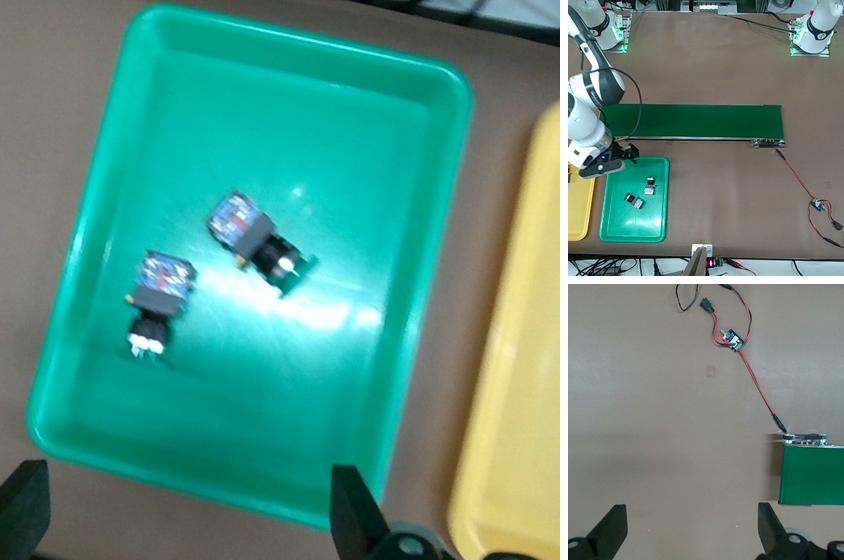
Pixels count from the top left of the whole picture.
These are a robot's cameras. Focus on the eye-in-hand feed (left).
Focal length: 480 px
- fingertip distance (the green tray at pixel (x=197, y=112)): 11 inches
